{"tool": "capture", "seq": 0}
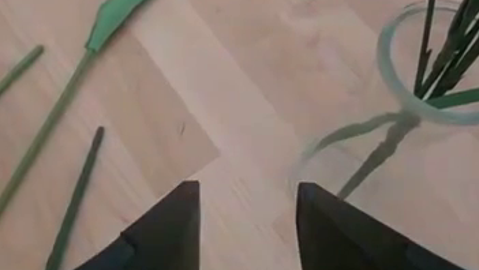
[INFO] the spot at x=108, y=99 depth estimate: 28 cm
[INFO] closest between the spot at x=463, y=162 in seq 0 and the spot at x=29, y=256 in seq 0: the spot at x=29, y=256 in seq 0
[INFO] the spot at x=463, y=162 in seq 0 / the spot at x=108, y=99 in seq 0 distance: 23 cm
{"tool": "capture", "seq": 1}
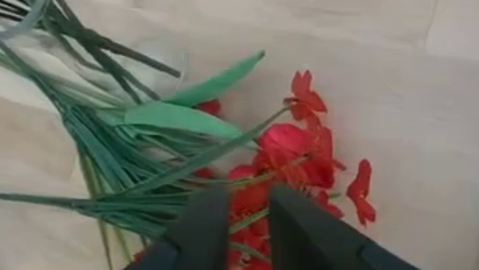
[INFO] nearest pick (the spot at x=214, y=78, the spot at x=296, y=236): the spot at x=296, y=236
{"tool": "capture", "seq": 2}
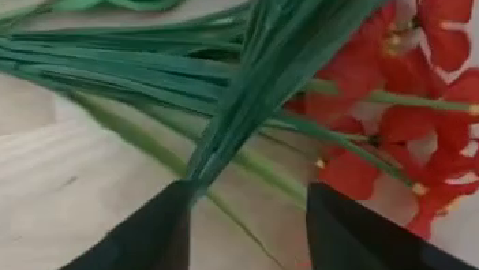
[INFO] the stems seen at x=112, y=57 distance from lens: 16 cm
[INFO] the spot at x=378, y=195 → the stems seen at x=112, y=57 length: 11 cm
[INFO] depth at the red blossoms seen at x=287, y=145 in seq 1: 26 cm
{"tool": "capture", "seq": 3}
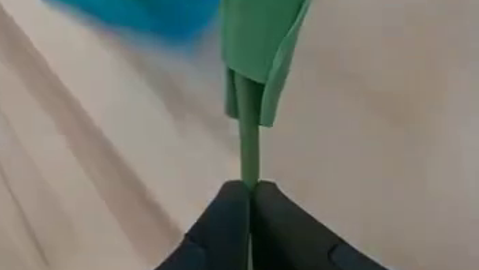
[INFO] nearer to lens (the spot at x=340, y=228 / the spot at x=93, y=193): the spot at x=340, y=228
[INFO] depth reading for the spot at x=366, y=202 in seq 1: 27 cm
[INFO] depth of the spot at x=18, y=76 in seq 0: 29 cm
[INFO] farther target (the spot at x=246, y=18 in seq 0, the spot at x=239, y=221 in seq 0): the spot at x=246, y=18 in seq 0
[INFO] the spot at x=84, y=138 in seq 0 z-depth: 27 cm
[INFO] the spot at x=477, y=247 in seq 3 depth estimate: 15 cm
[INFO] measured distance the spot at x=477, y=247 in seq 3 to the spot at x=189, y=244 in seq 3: 12 cm
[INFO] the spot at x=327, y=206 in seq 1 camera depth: 28 cm
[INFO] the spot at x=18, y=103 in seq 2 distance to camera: 17 cm
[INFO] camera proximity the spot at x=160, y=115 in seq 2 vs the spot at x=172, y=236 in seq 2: the spot at x=172, y=236 in seq 2
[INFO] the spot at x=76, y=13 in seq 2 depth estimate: 17 cm
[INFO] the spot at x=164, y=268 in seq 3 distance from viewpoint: 6 cm
